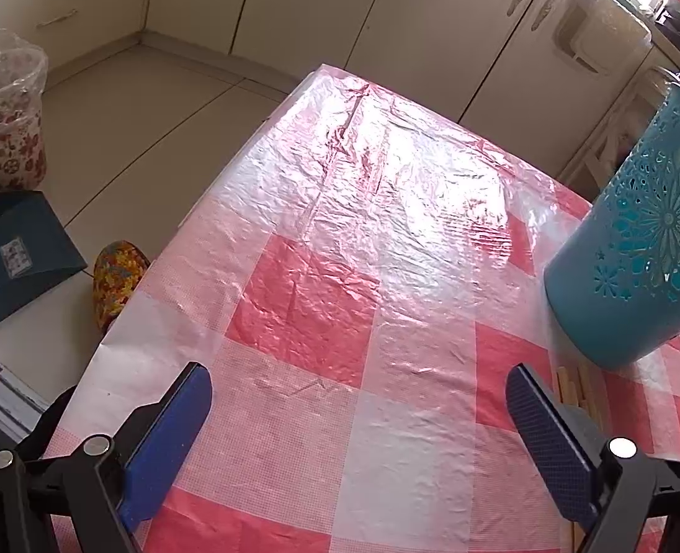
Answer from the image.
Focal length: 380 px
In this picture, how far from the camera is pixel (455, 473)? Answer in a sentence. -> I'd say 0.131 m.
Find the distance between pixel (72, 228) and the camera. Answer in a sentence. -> That's 0.593 m.
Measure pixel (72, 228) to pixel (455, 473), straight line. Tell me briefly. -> approx 0.741 m
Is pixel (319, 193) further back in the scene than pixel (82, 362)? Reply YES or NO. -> NO
